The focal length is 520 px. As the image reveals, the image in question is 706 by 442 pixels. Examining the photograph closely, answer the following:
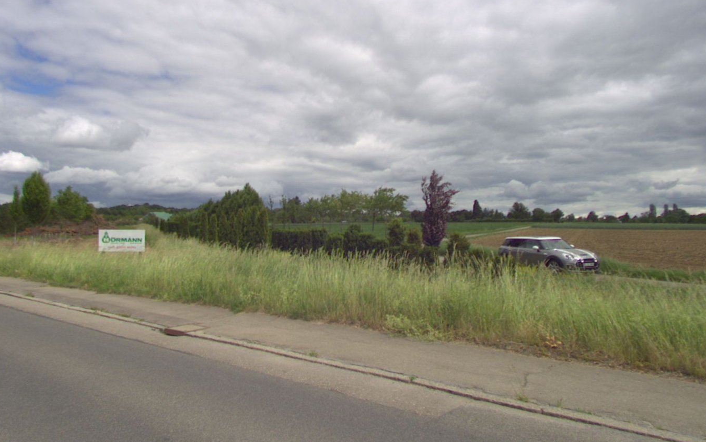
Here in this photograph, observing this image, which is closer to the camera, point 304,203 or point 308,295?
point 308,295

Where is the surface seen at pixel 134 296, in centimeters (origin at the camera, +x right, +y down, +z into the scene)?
(-479, 162, 1112)

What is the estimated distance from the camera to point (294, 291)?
9.54m

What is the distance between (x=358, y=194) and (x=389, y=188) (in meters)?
2.09

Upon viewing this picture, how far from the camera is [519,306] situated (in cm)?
750

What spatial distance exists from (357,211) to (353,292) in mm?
24258

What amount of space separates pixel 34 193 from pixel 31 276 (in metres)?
22.0

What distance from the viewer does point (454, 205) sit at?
79.2ft

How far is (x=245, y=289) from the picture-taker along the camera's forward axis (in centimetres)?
981

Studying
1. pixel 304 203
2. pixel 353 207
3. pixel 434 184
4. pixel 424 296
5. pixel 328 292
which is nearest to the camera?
pixel 424 296

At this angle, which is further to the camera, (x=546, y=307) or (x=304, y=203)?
(x=304, y=203)

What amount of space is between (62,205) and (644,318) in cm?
5437

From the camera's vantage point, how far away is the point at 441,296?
784cm

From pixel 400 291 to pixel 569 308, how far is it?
241 centimetres

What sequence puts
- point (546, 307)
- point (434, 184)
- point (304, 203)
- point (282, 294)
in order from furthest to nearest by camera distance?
point (304, 203) > point (434, 184) > point (282, 294) > point (546, 307)

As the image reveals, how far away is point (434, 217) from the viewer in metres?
24.1

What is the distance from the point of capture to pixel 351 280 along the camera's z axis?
9522mm

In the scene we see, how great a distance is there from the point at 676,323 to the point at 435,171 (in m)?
18.8

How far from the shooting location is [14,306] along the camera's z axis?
10275mm

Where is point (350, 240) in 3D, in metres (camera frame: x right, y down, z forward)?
(-0.13, 0.79, 22.11)

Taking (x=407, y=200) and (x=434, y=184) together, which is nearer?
(x=434, y=184)

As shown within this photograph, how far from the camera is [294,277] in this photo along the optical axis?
9.84 meters

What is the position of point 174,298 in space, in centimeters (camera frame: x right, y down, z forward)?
(-362, 153, 1037)
